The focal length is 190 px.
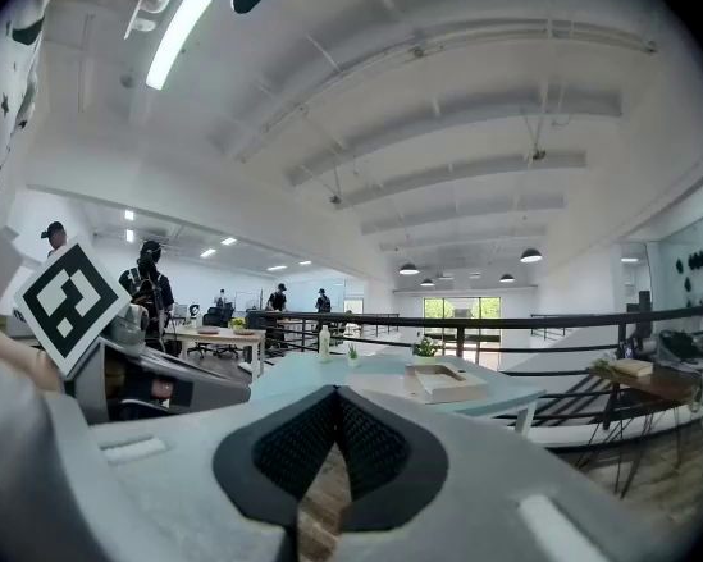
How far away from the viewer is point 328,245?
4.84 meters

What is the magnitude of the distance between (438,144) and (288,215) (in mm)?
3132

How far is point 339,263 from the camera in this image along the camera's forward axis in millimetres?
5181

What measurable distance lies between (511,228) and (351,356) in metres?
6.06

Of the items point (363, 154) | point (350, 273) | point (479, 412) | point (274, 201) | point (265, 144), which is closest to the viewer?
point (479, 412)

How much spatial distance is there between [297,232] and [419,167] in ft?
9.23

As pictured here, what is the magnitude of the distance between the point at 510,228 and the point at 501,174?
224.1 cm

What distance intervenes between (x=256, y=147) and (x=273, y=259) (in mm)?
3719

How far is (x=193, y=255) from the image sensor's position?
5.24 metres

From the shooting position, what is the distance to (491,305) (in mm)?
5473

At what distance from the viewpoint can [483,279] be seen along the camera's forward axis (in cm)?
580.3

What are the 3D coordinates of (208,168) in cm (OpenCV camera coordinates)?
(-232.6, -191.3, 253.1)

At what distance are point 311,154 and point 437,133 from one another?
81.41 inches

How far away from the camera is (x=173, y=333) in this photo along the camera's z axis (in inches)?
61.12

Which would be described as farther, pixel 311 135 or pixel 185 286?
pixel 185 286

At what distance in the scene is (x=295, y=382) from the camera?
2.450 ft

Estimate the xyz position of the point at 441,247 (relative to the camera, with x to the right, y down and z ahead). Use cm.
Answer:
(296.1, -112.6, 613.2)

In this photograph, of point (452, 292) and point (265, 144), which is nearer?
point (265, 144)

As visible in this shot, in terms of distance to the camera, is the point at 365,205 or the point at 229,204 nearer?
the point at 229,204

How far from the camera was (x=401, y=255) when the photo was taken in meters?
6.82

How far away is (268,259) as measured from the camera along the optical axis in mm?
5775

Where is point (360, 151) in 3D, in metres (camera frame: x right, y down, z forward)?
(0.156, -2.078, 2.840)

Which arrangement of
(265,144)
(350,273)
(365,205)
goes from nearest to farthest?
(265,144) → (365,205) → (350,273)
